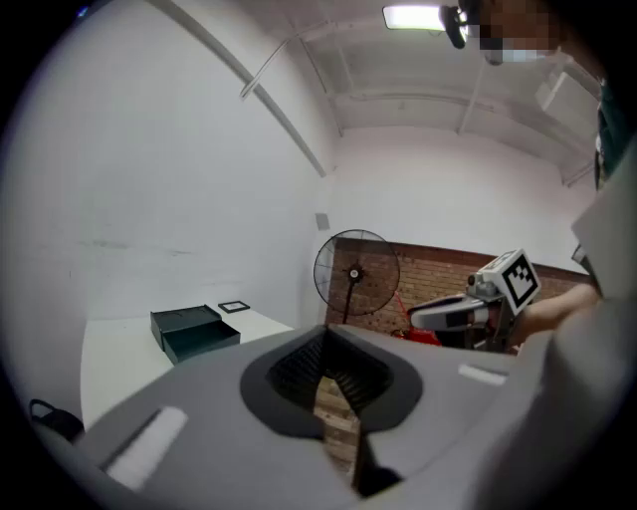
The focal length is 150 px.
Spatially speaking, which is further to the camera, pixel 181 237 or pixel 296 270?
pixel 296 270

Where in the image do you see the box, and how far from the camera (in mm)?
[194, 331], 398 mm

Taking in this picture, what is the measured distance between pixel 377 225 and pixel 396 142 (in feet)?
4.23

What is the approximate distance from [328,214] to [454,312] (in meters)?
1.65

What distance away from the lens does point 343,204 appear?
179.1 centimetres

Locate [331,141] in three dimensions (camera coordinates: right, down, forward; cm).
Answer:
(15.5, -151.6, 175.3)

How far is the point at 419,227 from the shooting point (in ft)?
4.78

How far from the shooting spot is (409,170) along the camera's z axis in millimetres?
1568

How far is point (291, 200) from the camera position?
4.172 ft

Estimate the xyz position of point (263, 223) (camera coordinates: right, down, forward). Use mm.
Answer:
(-402, -214, 1008)

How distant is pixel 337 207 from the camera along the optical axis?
180.8cm

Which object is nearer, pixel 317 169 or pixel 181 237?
pixel 181 237

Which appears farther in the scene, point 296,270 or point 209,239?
point 296,270

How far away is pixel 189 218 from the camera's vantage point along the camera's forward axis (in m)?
0.55

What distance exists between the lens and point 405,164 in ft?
5.22

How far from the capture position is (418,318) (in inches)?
6.95

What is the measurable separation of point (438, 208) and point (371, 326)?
5.158ft

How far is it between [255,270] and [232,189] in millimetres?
540
